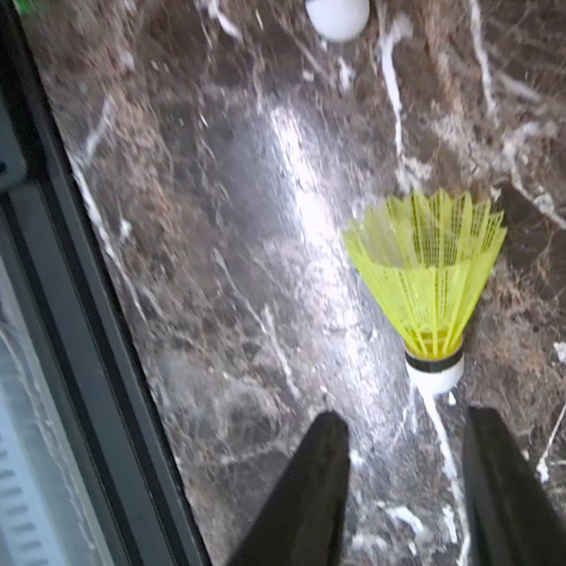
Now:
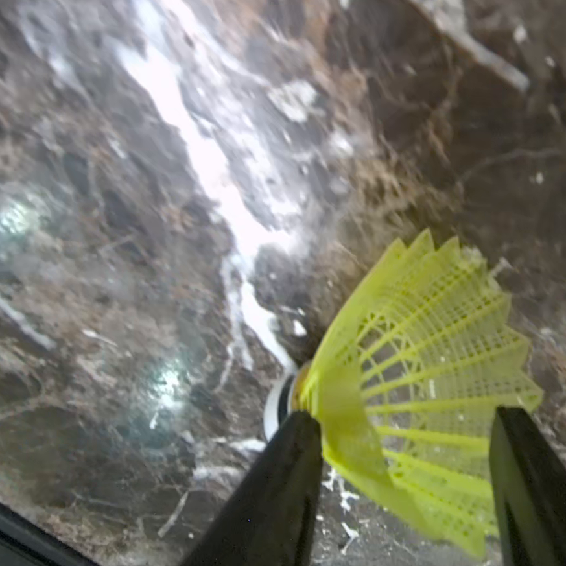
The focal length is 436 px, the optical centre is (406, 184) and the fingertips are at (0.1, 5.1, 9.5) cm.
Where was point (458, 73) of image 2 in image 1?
[551, 233]
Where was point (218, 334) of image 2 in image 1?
[399, 398]
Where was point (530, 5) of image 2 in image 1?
out of view
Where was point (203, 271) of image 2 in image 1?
[401, 347]
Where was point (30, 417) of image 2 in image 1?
[261, 459]
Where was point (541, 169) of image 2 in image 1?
out of view
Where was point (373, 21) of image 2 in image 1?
[509, 207]
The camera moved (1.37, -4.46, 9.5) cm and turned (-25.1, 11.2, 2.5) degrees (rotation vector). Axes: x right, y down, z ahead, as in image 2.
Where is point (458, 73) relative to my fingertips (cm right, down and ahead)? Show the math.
Same point in image 1: (551, 233)
Lens distortion: small, but non-square pixels can throw off triangulation
Depth ≈ 9.9 cm
Right of the camera ≈ 1.2 cm
Down from the camera ≈ -2.3 cm
Offset = (right, down, depth) − fingertips = (1.2, -2.3, 9.9) − (0.1, 5.1, 9.5) = (1.1, -7.4, 0.4) cm
If I closed now, would that point be between the fingertips? no
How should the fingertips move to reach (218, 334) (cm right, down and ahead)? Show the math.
Same point in image 1: (399, 398)
Lens distortion: small
Without the rotation = (399, 398) rotated by (25.1, -11.2, -2.5) degrees = (321, 195)
Parallax in y = 195 − 334 = -139 px
Pixels from centre = 195 − 184 = 11 px
Depth = (focal length × move down − pixels from centre × move ahead) / parallax = (436 × (-4.46) − 11 × 9.5) / (-139) = (-1944.56 − 104.5) / (-139) = -2049.06 / (-139) = 14.7 cm
Right of the camera ≈ -6.4 cm
Down from the camera ≈ 4.8 cm
Offset = (right, down, depth) − fingertips = (-6.4, 4.8, 14.7) − (0.1, 5.1, 9.5) = (-6.5, -0.3, 5.2) cm
If I closed now, would that point be between the fingertips? no
